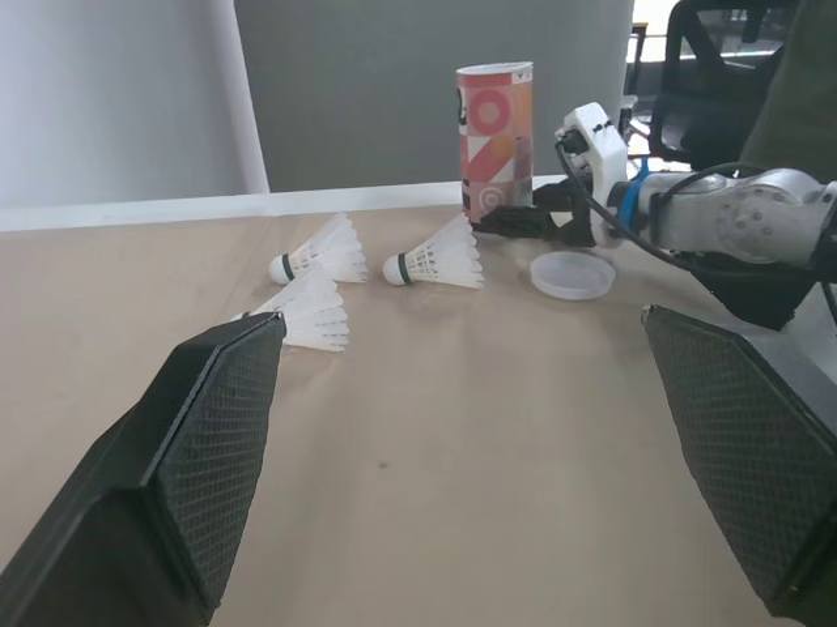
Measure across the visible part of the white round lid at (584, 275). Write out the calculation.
Physical size ≈ 6.9 cm
Edge pixels: (531, 275), (615, 275)
Size in the image = 615 - 531 = 84 px
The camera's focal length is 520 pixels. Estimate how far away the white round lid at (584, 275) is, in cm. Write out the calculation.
Distance from the camera = focal length · physical size / size in the image = 520 · 6.9 / 84 = 42.7 cm
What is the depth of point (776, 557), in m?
0.064
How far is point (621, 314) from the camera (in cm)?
42.1
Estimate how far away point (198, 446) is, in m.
0.063
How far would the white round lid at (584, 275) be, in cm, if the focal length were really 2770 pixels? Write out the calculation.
Distance from the camera = focal length · physical size / size in the image = 2770 · 6.9 / 84 = 227.5 cm
